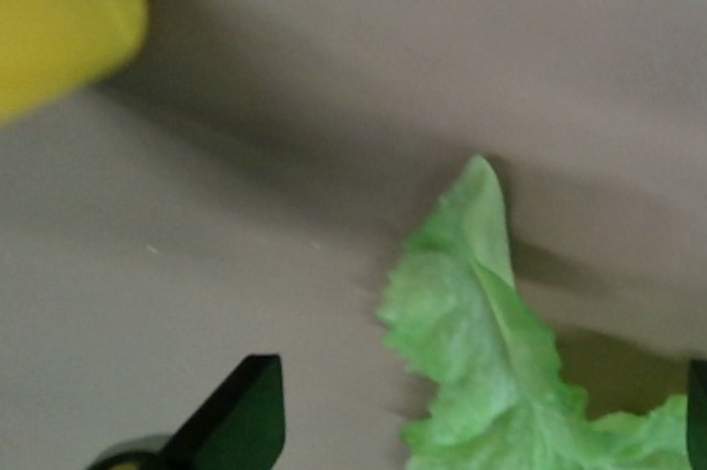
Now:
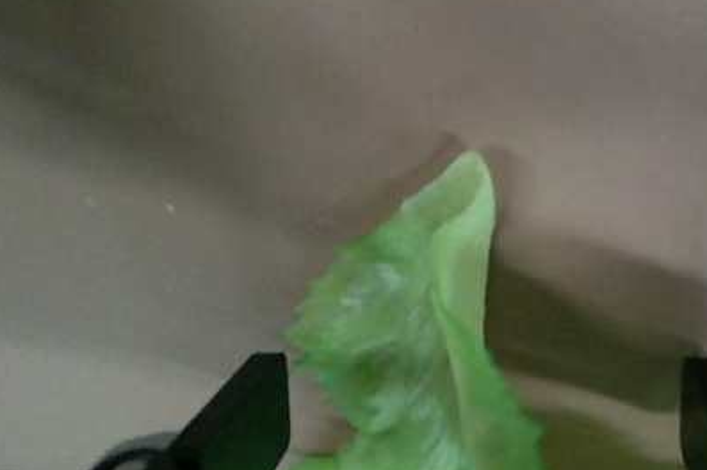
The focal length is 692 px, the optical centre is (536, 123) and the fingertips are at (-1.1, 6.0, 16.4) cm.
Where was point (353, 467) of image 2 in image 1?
[441, 411]
